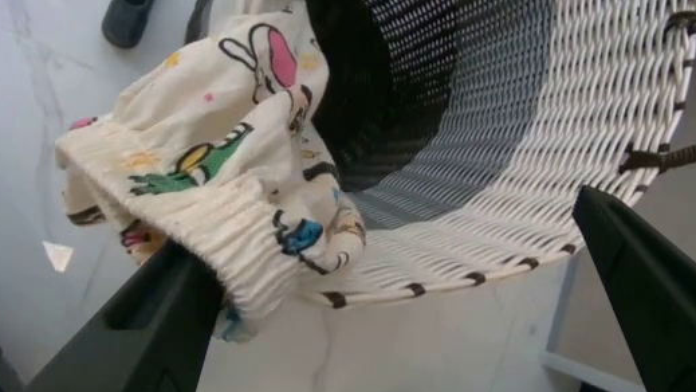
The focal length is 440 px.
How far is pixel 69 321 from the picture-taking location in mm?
523

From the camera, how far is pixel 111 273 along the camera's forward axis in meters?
0.542

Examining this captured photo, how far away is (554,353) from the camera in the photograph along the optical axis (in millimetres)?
992

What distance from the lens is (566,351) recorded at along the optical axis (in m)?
0.992
